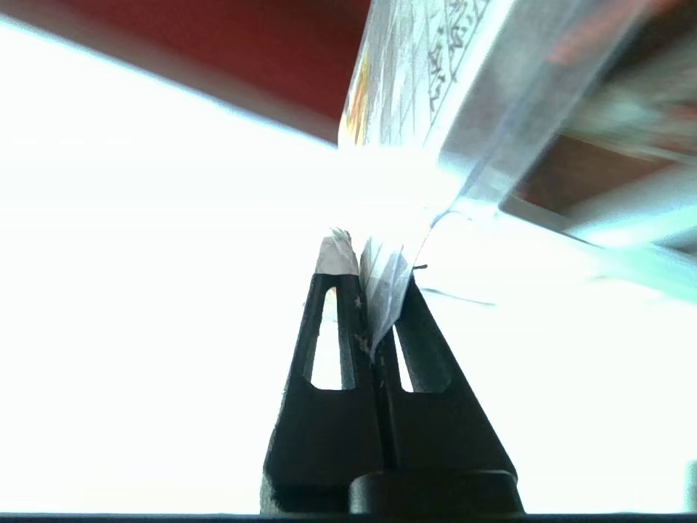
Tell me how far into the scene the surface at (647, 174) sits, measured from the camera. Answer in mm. 383 mm.
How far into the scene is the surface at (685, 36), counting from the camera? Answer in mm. 334 mm.
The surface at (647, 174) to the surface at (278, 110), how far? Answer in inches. 11.5 in.
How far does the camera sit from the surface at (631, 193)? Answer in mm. 385 mm.
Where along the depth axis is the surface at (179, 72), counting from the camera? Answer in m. 0.260 m.
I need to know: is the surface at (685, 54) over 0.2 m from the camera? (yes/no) Yes.
